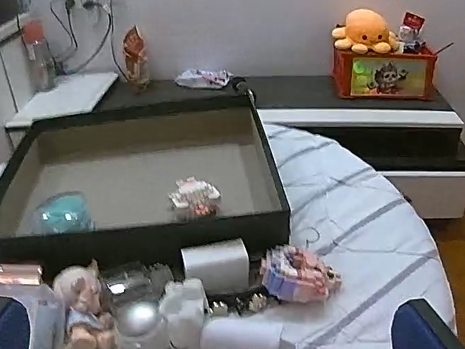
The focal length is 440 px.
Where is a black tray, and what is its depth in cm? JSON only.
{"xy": [89, 244], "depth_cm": 33.9}
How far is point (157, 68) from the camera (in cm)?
157.4
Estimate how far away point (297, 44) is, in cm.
146.8
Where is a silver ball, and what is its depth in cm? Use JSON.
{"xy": [144, 326], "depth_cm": 28.0}
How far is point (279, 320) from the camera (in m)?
0.309
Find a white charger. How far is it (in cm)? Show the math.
Pixel: (216, 265)
Edges: (184, 275), (249, 263)
Apparent size = sqrt((249 - 184)**2 + (275 - 263)**2) = 66 px
Physical size ~ 5.0 cm
Depth = focal length * physical size / apparent size = 440 * 5.0 / 66 = 33.3 cm
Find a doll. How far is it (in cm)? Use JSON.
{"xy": [86, 311], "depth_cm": 30.1}
